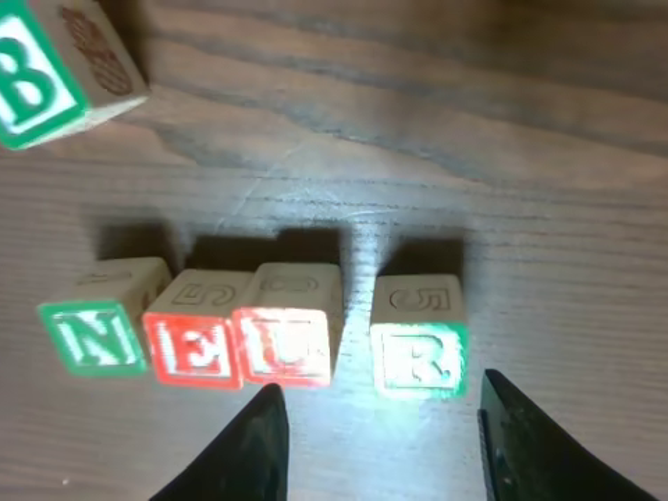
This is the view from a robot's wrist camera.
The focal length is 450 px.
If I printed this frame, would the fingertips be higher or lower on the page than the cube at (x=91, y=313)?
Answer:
The fingertips are lower in the frame.
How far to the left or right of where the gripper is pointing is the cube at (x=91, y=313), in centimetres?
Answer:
Around 9.0 centimetres left.
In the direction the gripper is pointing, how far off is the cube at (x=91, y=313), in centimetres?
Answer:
Looks like 5.0 centimetres.
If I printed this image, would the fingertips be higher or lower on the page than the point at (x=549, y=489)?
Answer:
In the image, the fingertips appear higher than the point at (x=549, y=489).
